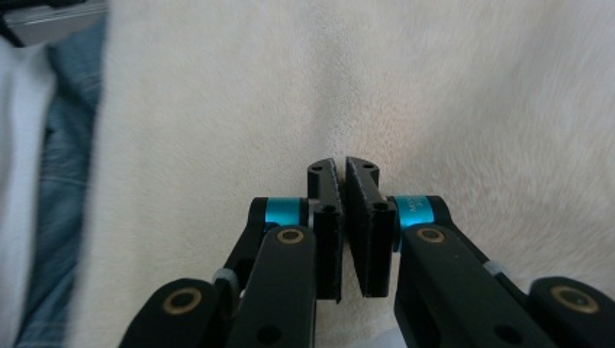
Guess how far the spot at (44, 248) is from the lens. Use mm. 201 millimetres, roughly.
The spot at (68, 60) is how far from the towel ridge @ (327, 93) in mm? Around 269 millimetres.
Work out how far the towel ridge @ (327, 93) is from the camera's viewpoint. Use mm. It's 155 millimetres away.
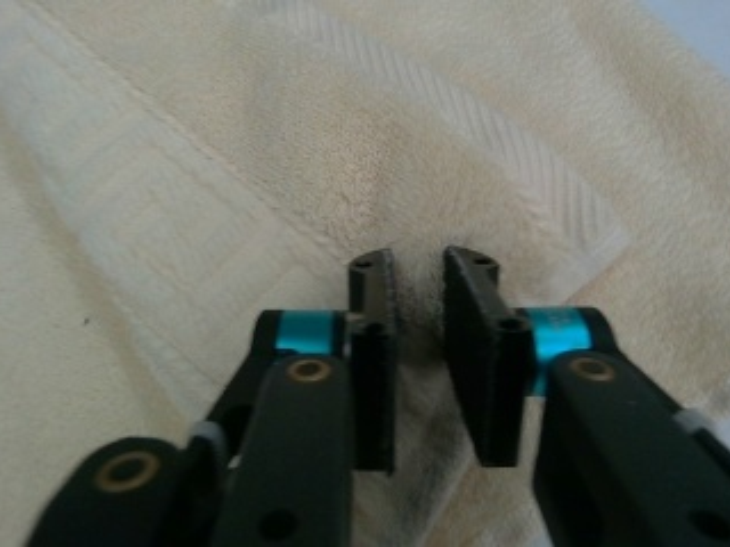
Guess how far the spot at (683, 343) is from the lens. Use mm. 104 millimetres, roughly.
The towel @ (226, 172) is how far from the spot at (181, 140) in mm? Around 22 millimetres.
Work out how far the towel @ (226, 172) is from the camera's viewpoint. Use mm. It's 147 millimetres away.
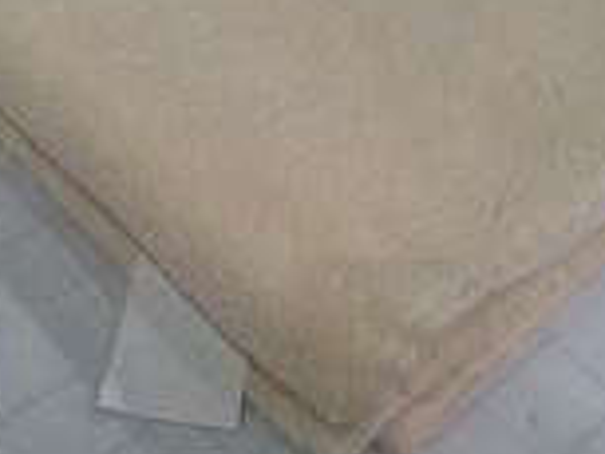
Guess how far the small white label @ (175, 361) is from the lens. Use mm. 177 millimetres, roughly.
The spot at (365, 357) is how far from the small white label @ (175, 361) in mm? Around 46 millimetres.
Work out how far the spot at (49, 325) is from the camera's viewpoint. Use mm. It's 182 millimetres away.
